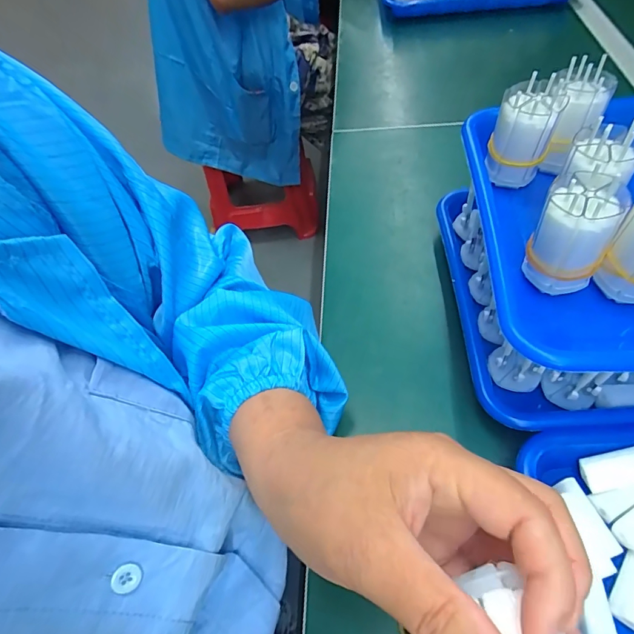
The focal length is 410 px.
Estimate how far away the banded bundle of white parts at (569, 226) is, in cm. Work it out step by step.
Edge pixels: (604, 176), (545, 293)
Physical span: about 7.6 cm
Span in pixels = sqrt((604 - 545)^2 + (293 - 176)^2) = 131 px
Depth = focal length * physical span / span in pixels = 410 * 7.6 / 131 = 23.8 cm
